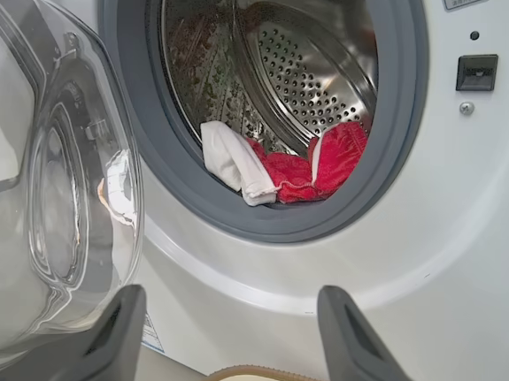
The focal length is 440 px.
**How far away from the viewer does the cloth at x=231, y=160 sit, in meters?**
0.525m

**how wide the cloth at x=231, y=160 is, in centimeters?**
5.3cm

